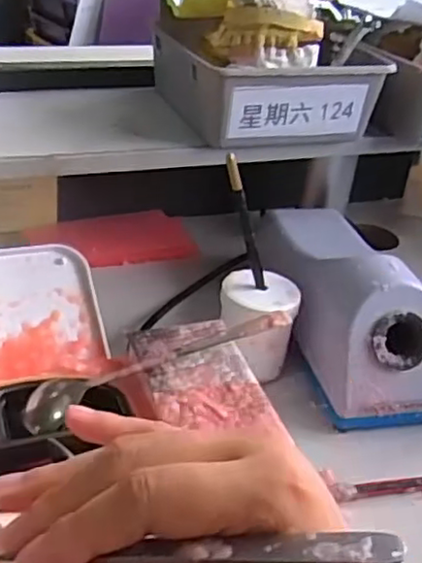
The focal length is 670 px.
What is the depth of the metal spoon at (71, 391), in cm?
40.3
